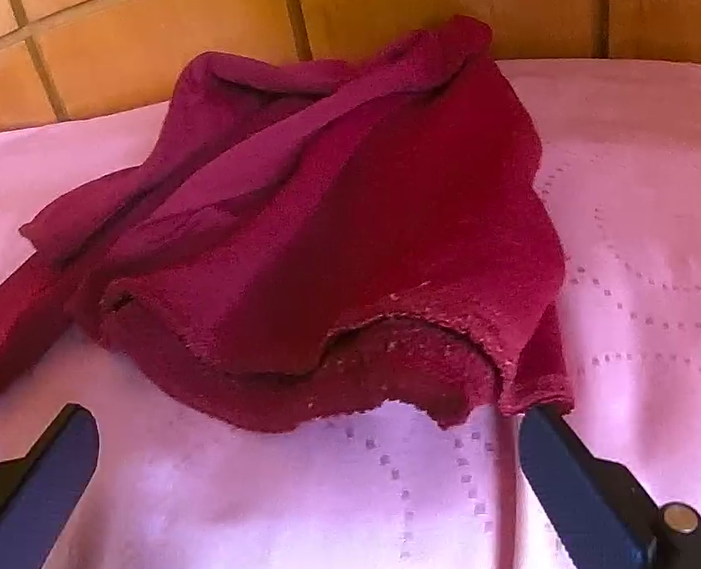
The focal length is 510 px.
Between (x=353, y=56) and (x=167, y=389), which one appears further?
(x=353, y=56)

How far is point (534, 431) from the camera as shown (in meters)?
0.105

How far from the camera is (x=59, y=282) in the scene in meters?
0.251

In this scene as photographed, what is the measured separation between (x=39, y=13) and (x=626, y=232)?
74.1cm

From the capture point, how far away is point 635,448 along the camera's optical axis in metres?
0.162

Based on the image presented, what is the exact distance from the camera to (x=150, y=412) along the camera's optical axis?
20.7 cm

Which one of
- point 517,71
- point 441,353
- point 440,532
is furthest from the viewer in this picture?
point 517,71

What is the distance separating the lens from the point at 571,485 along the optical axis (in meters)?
0.087

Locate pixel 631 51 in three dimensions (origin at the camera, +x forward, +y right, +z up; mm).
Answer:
(560, 385, 304)

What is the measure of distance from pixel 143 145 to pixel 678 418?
50.7 centimetres

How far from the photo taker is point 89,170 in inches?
18.14

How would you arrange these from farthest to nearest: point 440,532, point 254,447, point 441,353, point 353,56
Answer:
point 353,56 > point 254,447 > point 440,532 > point 441,353

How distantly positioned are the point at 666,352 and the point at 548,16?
51.9 cm

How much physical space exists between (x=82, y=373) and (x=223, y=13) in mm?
510

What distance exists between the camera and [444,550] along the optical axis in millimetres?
152

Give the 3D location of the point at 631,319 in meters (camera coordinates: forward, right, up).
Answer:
(0.206, 0.127, -0.016)

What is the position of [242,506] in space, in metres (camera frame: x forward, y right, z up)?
(0.173, -0.038, -0.082)

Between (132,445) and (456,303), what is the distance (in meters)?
0.149

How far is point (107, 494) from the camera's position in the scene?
0.181m

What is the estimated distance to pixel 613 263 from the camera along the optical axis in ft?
0.760

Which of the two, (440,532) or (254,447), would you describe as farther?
(254,447)

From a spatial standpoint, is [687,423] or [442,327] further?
[687,423]

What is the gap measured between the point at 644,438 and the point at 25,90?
0.836 metres
